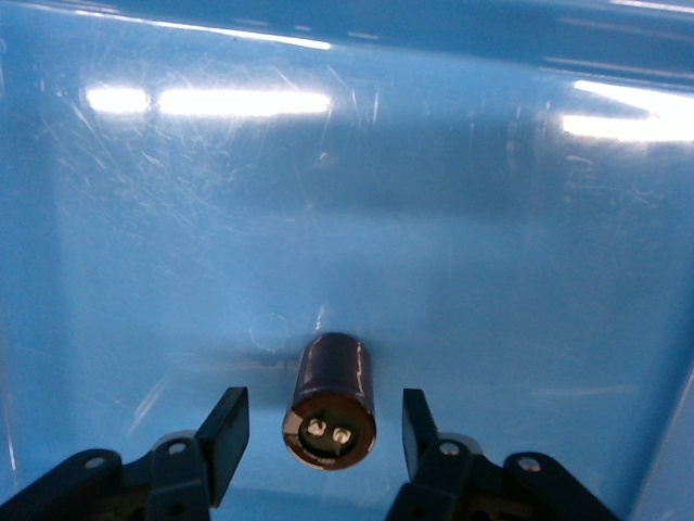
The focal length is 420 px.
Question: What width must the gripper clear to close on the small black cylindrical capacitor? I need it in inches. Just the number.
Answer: 1.0

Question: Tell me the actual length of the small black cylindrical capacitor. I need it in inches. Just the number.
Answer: 1.9

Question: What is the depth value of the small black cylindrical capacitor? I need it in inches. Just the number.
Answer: 5.2

